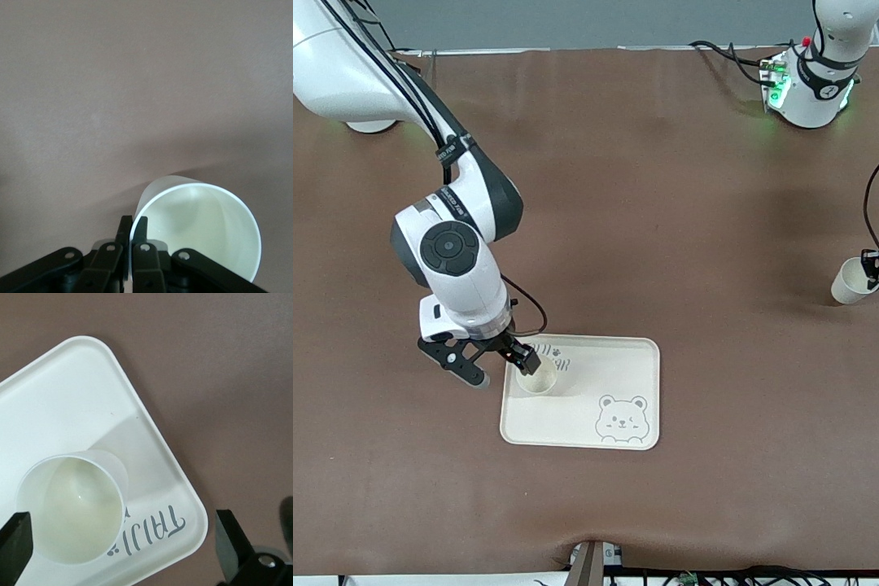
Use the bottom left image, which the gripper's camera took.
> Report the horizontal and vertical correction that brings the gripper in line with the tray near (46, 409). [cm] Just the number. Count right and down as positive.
[-8.0, -3.7]
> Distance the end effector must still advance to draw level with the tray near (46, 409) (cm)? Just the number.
13.7
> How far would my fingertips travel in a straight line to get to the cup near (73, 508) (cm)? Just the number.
12.5
